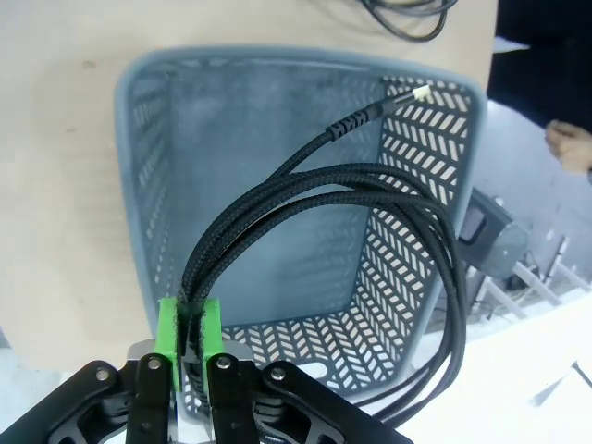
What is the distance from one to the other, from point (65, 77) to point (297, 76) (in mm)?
217

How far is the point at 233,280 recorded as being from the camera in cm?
34.9

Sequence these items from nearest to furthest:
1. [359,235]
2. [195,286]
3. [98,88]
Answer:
[195,286] < [98,88] < [359,235]

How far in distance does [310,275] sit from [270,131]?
0.16m

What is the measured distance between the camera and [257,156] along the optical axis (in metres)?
0.30

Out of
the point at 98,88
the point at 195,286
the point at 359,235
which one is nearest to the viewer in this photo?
the point at 195,286

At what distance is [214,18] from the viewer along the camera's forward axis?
0.25 m

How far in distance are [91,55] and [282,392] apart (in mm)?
305

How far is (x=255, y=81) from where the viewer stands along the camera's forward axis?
264mm

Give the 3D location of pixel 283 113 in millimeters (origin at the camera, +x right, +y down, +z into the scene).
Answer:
(-6, -103, 280)

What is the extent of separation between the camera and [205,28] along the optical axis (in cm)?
25.3

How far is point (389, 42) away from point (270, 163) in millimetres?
153

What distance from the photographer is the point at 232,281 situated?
34.9cm

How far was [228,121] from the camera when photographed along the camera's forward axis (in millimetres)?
277

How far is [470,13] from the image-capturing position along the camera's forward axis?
0.24 meters

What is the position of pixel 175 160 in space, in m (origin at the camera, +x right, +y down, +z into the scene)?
(-0.102, -0.064, 0.282)

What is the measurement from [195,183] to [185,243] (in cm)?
6.2

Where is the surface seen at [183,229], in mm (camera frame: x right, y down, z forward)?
(-103, -3, 313)

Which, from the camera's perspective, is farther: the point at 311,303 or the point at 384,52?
the point at 311,303

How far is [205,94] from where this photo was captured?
261 millimetres

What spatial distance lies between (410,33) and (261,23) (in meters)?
0.13

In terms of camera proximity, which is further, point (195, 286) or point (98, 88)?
point (98, 88)
